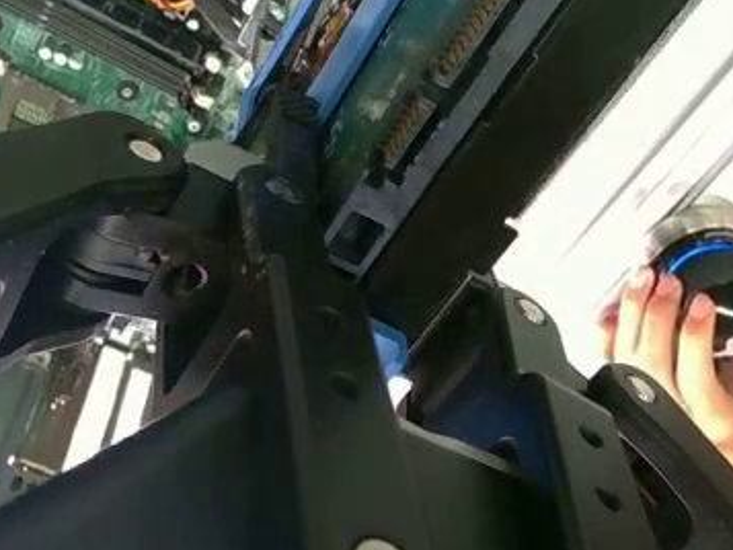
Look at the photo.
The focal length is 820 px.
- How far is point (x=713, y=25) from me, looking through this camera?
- I'd say 16.7 inches.
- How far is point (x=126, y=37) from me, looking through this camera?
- I'd say 15.3 inches.
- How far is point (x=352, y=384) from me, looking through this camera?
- I'd say 3.3 inches.
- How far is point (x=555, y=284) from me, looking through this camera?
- I'd say 20.5 inches.
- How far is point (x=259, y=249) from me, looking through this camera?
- I'd say 3.9 inches.
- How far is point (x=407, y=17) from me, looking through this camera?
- I'd say 5.1 inches.
